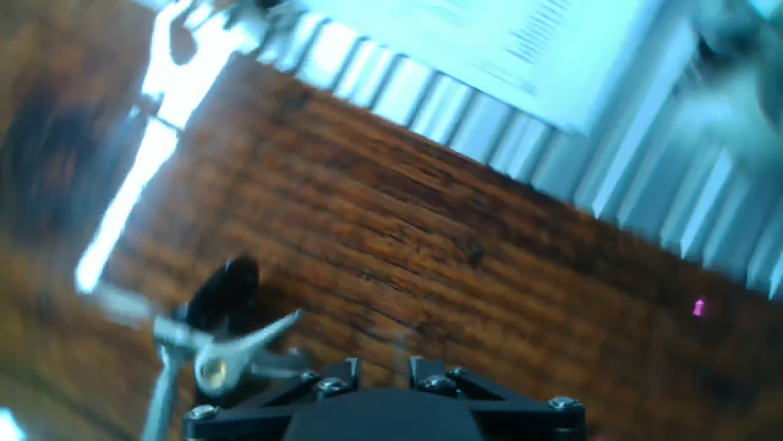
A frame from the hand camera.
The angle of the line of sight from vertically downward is 6 degrees.
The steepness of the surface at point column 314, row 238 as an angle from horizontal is 0 degrees.
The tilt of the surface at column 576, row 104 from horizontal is 1 degree.
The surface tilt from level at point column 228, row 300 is 88 degrees.
